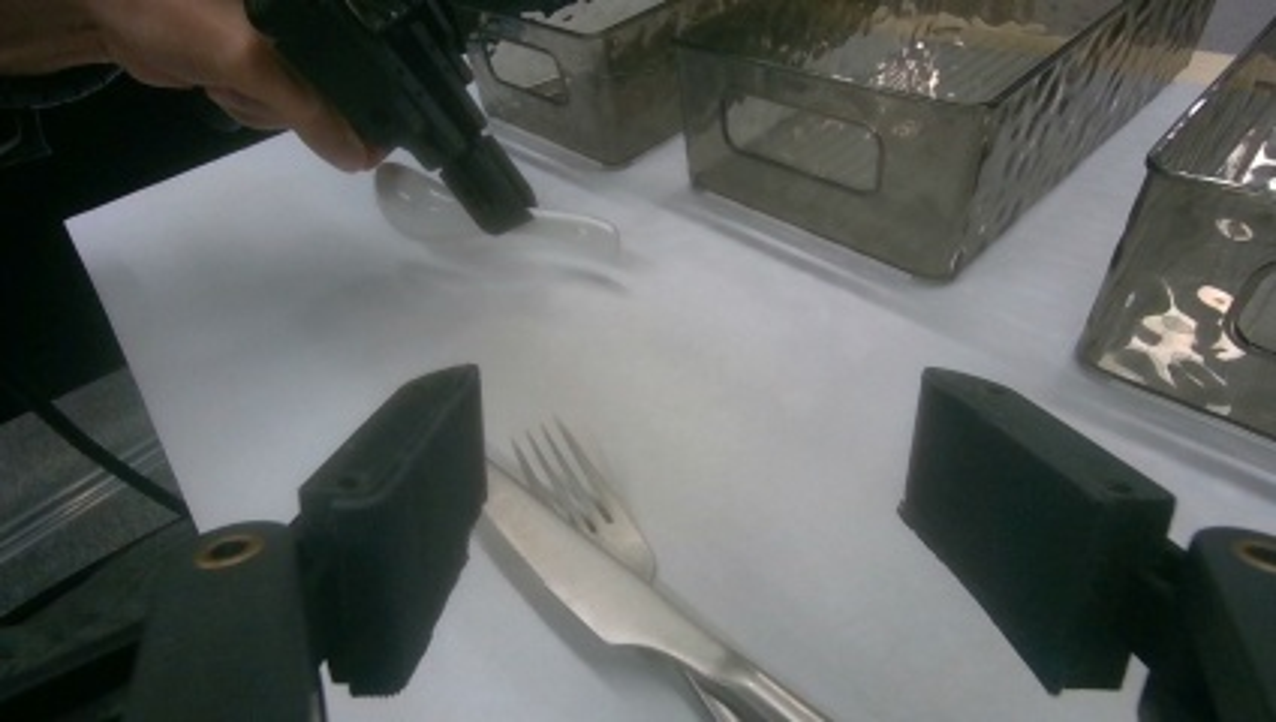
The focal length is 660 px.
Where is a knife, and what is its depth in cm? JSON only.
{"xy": [609, 597], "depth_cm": 18.3}
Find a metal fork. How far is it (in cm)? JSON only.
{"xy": [564, 479], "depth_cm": 23.1}
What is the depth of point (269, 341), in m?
0.31
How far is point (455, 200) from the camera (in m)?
0.32
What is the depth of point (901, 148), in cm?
24.2
